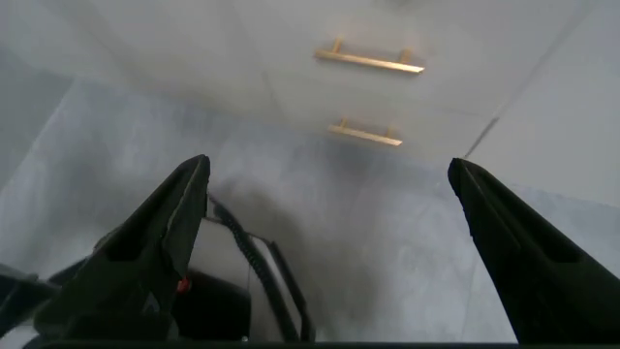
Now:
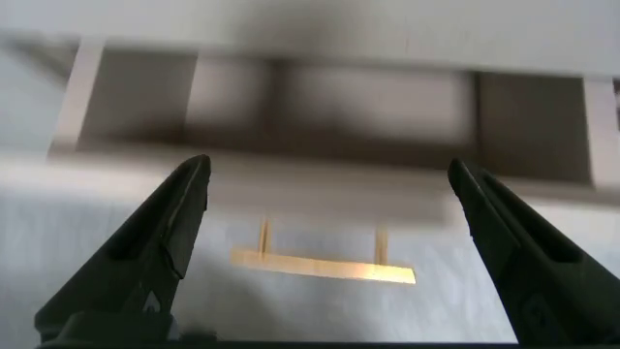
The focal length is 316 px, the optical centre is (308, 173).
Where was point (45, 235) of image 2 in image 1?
[147, 137]
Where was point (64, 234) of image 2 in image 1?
[160, 138]
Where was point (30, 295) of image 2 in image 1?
[129, 177]
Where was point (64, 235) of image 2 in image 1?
[160, 139]
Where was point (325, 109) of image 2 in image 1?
hidden
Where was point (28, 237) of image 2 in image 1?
[136, 137]
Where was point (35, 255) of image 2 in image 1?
[138, 150]
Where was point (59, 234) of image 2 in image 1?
[157, 138]
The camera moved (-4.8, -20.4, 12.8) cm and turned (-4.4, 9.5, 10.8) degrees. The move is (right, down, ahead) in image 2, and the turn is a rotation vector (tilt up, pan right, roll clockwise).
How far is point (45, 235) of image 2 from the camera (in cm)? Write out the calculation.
In image 1: (147, 137)
Lens distortion: small
With the camera's turn undone = (147, 137) rotated by (4.4, -9.5, -10.8) degrees = (66, 147)
Disparity in y = 147 − 235 = -88 px
Pixels from centre = 147 − 173 = -26 px
Depth = (focal length × move down − pixels from centre × move ahead) ÷ disparity = (316 × (-20.4) − (-26) × 12.8) ÷ (-88) = (-6446.4 − (-332.8)) ÷ (-88) = -6113.6 ÷ (-88) = 69.5 cm
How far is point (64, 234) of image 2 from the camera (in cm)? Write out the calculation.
In image 1: (160, 138)
Lens distortion: small
With the camera's turn undone = (160, 138) rotated by (4.4, -9.5, -10.8) degrees = (82, 145)
Disparity in y = 145 − 234 = -89 px
Pixels from centre = 145 − 173 = -28 px
Depth = (focal length × move down − pixels from centre × move ahead) ÷ disparity = (316 × (-20.4) − (-28) × 12.8) ÷ (-89) = (-6446.4 − (-358.4)) ÷ (-89) = -6088 ÷ (-89) = 68.4 cm
